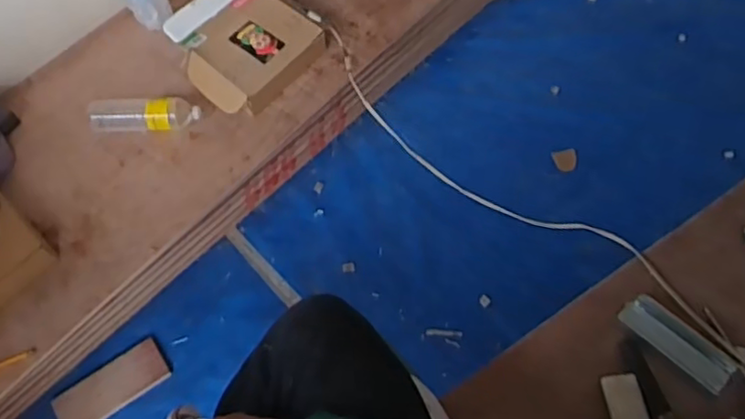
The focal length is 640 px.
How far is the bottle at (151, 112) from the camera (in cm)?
153.0
